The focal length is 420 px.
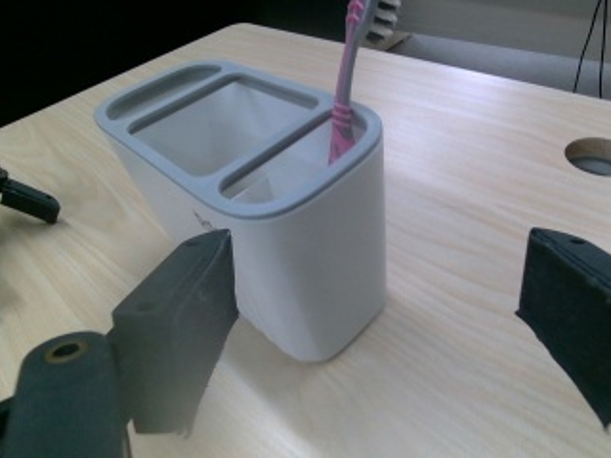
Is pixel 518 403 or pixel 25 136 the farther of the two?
pixel 25 136

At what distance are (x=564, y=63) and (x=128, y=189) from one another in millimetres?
1460

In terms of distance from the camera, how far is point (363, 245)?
18.2 cm

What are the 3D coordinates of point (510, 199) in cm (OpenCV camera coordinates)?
(14.4, -2.1, 27.8)

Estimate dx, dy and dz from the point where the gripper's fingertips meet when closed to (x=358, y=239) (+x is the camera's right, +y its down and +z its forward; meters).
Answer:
(0.004, -0.002, 0.065)

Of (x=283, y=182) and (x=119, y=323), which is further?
(x=283, y=182)

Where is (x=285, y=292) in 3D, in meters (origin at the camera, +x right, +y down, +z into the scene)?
(-0.008, 0.026, 0.171)

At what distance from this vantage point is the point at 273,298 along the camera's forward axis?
0.582ft

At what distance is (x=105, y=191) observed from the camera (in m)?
0.38

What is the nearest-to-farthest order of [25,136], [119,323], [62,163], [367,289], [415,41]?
[119,323] < [367,289] < [62,163] < [25,136] < [415,41]

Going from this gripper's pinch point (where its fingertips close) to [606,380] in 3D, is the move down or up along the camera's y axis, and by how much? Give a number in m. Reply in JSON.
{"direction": "down", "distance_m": 0.020}

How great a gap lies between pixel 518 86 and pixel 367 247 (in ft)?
0.99

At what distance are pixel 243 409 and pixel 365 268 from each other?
94 mm

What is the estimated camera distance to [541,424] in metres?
0.18

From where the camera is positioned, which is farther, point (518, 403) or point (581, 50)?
point (581, 50)

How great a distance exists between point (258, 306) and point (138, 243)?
0.16m

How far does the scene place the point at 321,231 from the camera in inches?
6.11

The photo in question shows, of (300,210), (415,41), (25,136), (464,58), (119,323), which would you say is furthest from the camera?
(415,41)

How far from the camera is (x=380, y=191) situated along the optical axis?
0.17 meters

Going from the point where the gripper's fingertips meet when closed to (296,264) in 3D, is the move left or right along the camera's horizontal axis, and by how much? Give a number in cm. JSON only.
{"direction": "left", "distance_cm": 2.2}

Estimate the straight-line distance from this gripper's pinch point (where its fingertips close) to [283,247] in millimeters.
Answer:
47

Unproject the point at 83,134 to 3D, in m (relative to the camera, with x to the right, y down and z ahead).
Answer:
(-0.237, -0.102, 0.466)

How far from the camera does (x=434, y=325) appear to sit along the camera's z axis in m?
0.22

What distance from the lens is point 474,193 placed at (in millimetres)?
289

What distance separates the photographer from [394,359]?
0.21 meters

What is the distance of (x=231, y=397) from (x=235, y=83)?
168 millimetres

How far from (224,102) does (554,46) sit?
1.40 m
